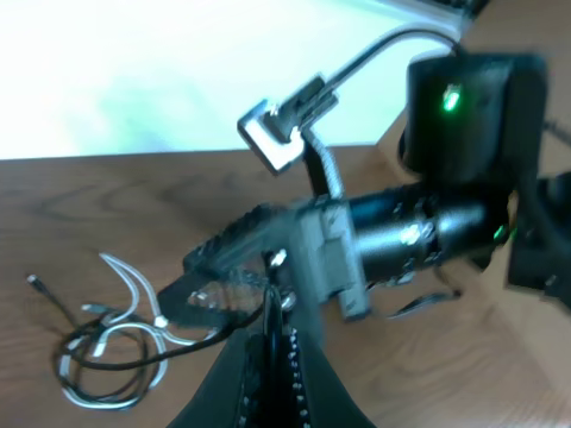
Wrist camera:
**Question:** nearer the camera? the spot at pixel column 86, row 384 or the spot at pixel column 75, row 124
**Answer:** The spot at pixel column 86, row 384 is nearer the lens.

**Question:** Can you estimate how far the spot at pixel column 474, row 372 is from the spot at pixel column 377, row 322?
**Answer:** About 0.23 meters apart.

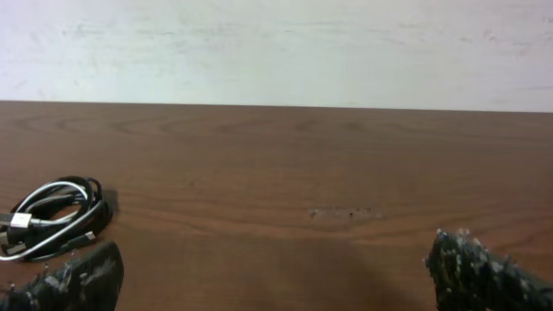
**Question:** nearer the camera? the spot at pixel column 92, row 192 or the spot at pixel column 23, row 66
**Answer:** The spot at pixel column 92, row 192 is nearer the lens.

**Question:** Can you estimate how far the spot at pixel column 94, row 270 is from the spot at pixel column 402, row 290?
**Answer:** About 0.27 meters apart.

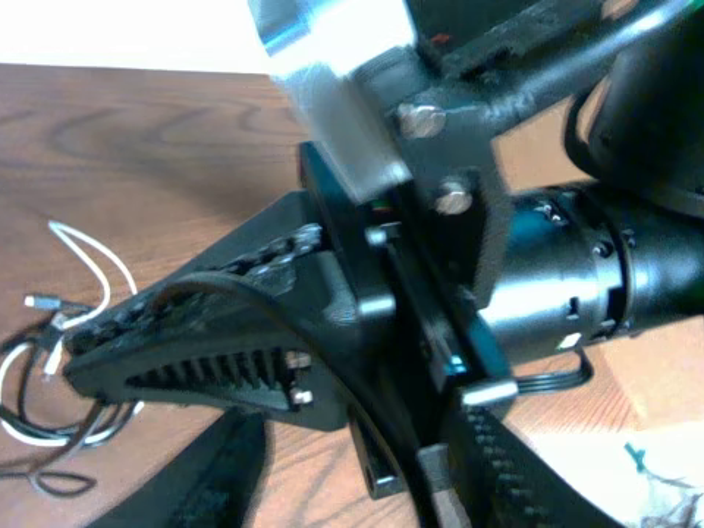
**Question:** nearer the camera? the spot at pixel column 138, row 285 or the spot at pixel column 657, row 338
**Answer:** The spot at pixel column 138, row 285 is nearer the lens.

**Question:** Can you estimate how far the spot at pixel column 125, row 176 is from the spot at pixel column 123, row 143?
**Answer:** About 0.05 meters apart.

